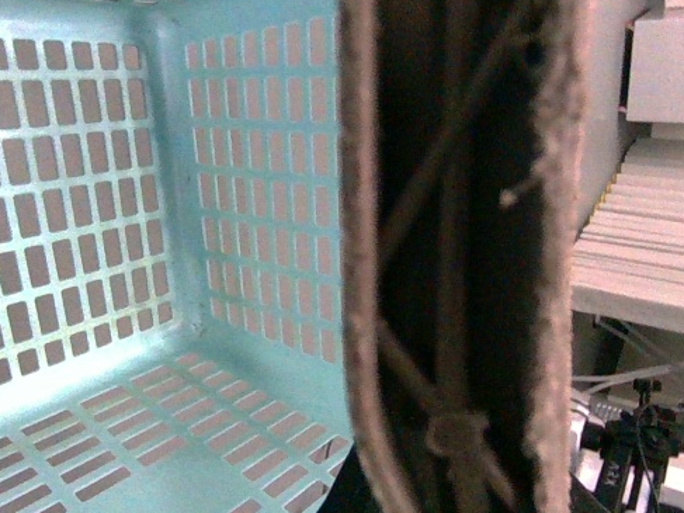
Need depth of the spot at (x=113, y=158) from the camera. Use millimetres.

about 321 mm

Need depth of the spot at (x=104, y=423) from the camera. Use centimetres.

about 31.1 cm

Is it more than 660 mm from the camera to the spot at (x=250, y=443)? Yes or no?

no

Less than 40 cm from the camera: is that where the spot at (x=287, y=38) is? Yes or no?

yes

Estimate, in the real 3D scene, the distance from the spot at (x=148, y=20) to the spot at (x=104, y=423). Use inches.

about 8.6 in

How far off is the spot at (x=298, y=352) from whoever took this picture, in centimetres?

about 31.8 cm

